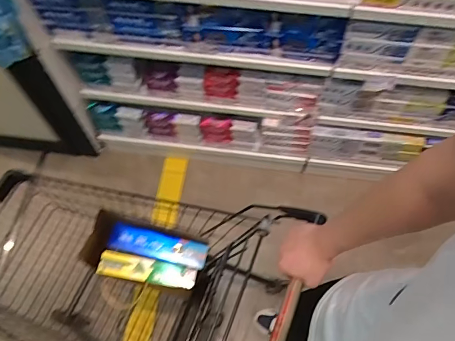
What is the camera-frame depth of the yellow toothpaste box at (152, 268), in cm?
92.3
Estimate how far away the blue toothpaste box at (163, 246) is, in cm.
93.7
